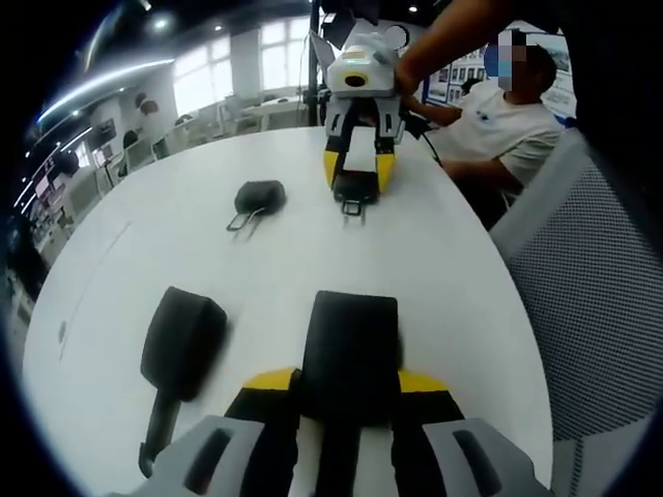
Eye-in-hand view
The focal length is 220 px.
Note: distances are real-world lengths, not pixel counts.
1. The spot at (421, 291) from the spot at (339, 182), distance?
15.2 centimeters
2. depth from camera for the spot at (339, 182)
24.0 centimeters
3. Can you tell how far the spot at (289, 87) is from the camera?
259.4 centimeters
